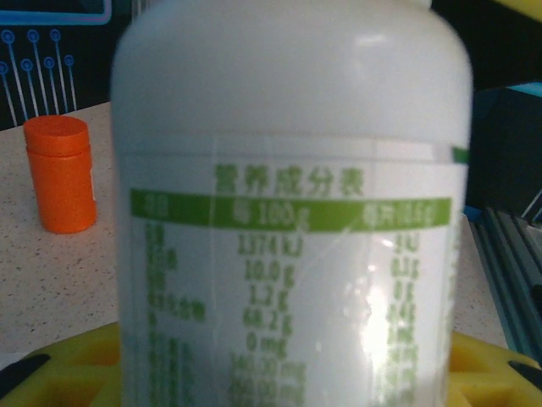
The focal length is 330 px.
How long is the small orange cylindrical bottle at column 57, row 139 in actual size?
A: 11.7 cm
B: 23.7 cm
Answer: A: 11.7 cm
Which is closest to the camera between the small orange cylindrical bottle at column 57, row 139 and the white plastic bottle at column 290, row 133?
A: the small orange cylindrical bottle
B: the white plastic bottle
Answer: B: the white plastic bottle
From where this photo was taken, how far away is the label at column 292, row 284?
A: 7.7 cm
B: 4.3 cm
Answer: B: 4.3 cm
